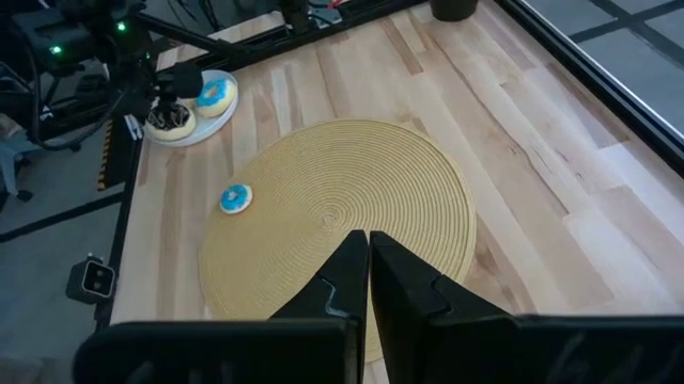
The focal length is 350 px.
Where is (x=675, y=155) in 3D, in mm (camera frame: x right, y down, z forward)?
(378, -39, 387)

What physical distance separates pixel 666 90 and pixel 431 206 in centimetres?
163.1

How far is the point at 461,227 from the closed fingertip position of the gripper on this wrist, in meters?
0.332

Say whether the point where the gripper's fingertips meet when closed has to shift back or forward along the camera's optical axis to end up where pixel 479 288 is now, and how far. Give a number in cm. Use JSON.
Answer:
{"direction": "forward", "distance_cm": 26.3}

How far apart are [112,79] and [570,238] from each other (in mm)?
650

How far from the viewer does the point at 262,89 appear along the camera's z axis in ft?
2.197

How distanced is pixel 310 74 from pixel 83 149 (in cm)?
218.8

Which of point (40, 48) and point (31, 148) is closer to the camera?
point (40, 48)

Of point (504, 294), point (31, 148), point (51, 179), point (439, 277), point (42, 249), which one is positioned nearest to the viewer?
point (439, 277)

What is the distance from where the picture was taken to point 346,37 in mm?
699

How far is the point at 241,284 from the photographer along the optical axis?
0.442 metres

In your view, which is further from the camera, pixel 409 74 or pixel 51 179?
pixel 51 179

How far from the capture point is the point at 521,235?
15.48 inches

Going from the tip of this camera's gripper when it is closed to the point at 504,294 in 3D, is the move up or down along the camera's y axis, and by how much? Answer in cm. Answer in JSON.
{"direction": "down", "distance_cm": 9.3}

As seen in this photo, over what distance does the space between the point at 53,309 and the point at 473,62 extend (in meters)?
1.913

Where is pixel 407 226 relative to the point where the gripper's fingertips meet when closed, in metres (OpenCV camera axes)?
(0.072, 0.027, 0.322)

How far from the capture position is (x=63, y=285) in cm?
158.2

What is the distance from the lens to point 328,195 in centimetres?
48.6

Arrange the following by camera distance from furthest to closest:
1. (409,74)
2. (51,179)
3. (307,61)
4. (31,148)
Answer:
(31,148), (51,179), (307,61), (409,74)

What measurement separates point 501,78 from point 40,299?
6.688 ft

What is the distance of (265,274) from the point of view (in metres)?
0.441

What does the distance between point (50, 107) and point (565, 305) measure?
3.342ft

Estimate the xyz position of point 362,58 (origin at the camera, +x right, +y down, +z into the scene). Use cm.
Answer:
(4.1, -24.6, 64.8)

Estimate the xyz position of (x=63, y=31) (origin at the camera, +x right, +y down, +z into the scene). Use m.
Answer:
(-0.351, -0.200, 0.435)

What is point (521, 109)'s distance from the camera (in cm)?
49.3

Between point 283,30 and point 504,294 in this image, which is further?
point 283,30

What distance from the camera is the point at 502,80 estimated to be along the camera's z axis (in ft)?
1.743
